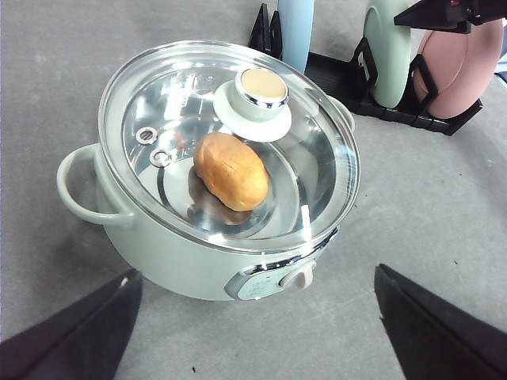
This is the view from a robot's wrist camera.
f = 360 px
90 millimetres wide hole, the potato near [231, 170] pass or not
Yes.
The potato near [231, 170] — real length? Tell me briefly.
Estimated 91 millimetres.
